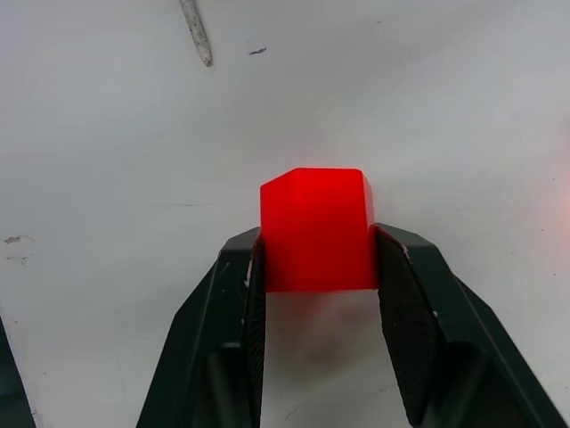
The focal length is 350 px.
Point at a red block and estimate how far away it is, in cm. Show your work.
Location: (317, 209)
Edge pixels: (314, 168), (321, 290)
Size in pixels = √((321 − 314)² + (290 − 168)²) = 122 px
Real size ≈ 3.0 cm
Distance = focal length × real size / size in pixels = 350 × 3.0 / 122 = 8.6 cm
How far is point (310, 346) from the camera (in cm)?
9.5
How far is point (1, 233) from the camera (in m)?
0.102
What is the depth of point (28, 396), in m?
0.091
